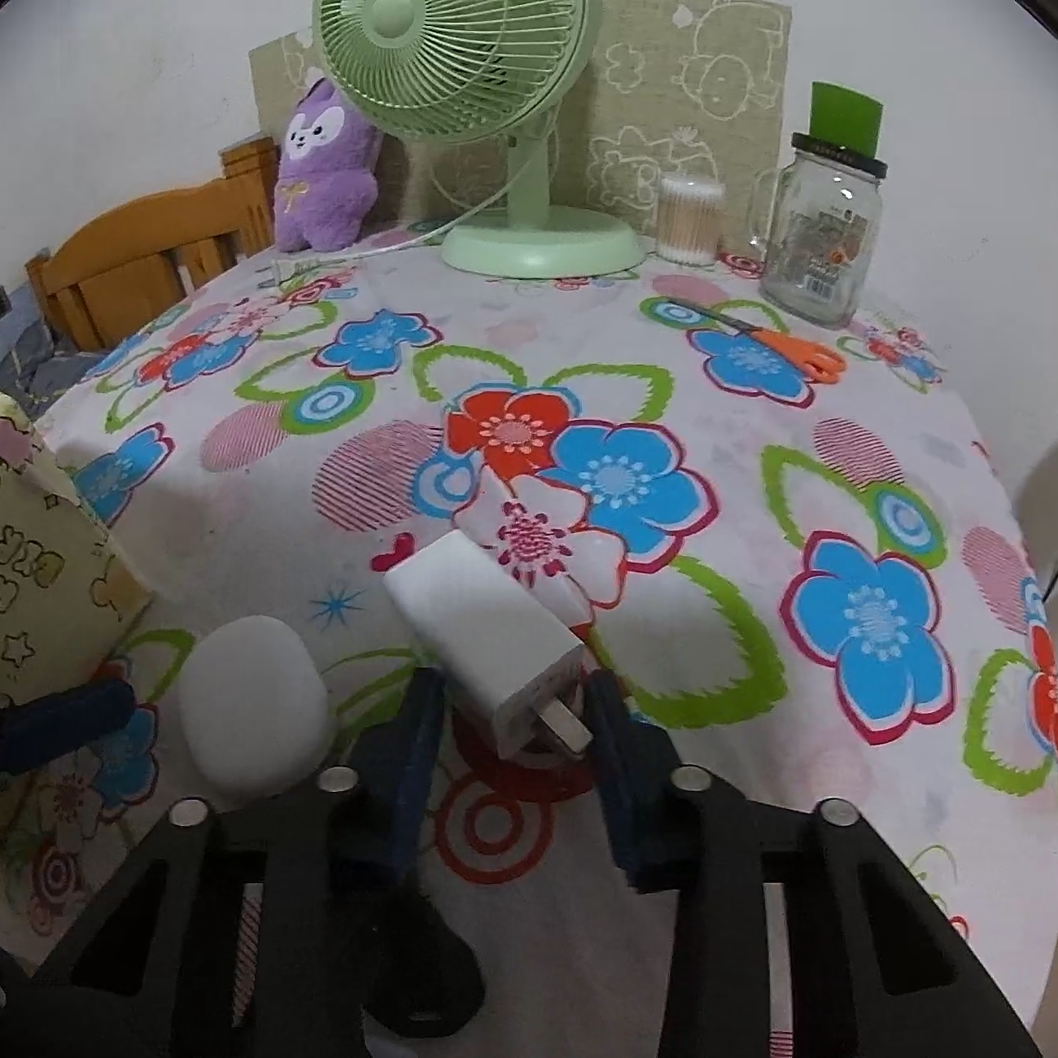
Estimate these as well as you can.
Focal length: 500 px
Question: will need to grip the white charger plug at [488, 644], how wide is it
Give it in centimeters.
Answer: 2.6 centimeters

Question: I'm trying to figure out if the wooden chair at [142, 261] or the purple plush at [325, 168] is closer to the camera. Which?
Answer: the purple plush

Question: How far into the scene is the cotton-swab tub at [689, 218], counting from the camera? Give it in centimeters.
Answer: 32.0 centimeters

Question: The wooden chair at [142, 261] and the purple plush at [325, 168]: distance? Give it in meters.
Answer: 0.509 meters

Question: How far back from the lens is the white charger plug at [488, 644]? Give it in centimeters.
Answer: 10.7 centimeters

